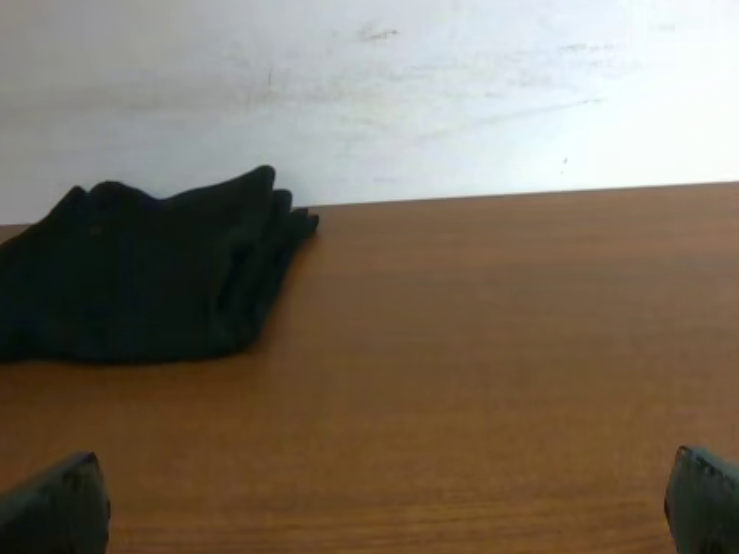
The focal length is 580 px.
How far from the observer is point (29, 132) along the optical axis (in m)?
0.642

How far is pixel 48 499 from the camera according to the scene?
8.1 centimetres

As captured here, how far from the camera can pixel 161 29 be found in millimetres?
575

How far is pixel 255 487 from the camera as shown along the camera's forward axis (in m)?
0.321

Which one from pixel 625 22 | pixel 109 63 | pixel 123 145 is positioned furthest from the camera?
pixel 123 145

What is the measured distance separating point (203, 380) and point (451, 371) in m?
0.172

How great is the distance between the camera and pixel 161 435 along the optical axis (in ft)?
1.199

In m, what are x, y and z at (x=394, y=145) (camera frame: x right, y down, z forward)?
(0.027, -0.139, 0.611)

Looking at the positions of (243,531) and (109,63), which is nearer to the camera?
(243,531)

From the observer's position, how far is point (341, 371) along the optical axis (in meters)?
0.399

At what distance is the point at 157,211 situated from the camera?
1.783 feet

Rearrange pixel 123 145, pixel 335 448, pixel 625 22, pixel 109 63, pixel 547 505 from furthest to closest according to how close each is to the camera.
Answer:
pixel 123 145 > pixel 109 63 > pixel 625 22 > pixel 335 448 > pixel 547 505

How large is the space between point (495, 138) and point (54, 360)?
45.2 cm

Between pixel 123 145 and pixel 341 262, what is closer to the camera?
pixel 341 262

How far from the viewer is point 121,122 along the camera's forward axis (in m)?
0.626

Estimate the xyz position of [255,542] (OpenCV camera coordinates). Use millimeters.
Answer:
(-57, 133, 291)

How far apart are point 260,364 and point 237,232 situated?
12.8 cm

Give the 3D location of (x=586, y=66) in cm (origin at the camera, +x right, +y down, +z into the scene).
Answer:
(21.3, -20.6, 55.5)

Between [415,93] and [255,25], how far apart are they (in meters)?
0.169

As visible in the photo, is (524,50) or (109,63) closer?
(524,50)

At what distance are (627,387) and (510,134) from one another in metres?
0.325

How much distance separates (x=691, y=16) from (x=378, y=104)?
12.10 inches

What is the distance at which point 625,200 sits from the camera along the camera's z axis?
0.583m
